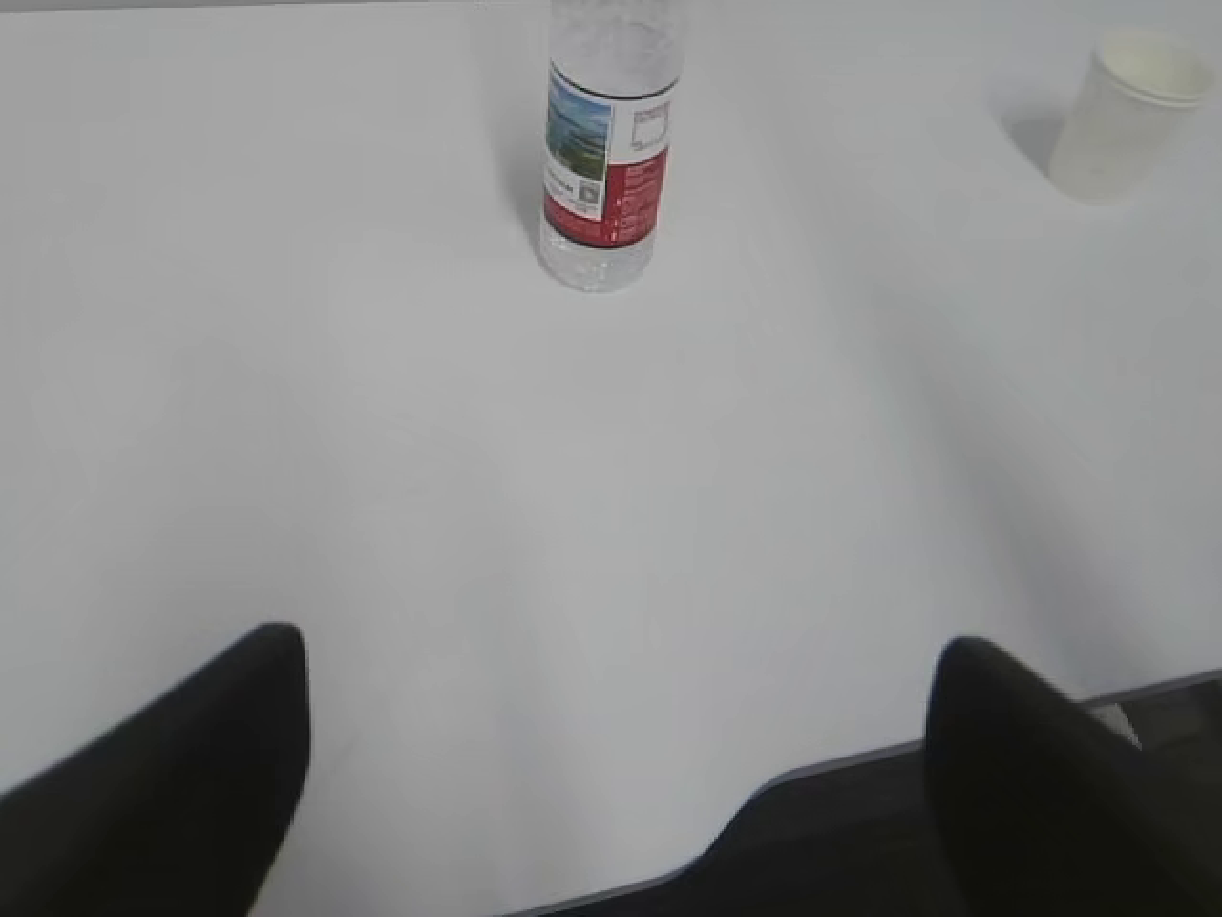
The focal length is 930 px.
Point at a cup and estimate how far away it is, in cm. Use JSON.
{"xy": [1129, 117], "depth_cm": 56.1}
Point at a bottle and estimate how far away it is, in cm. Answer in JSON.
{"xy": [608, 163], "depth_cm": 45.2}
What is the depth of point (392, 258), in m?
0.51
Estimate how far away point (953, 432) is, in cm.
46.6
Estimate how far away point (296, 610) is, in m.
0.38
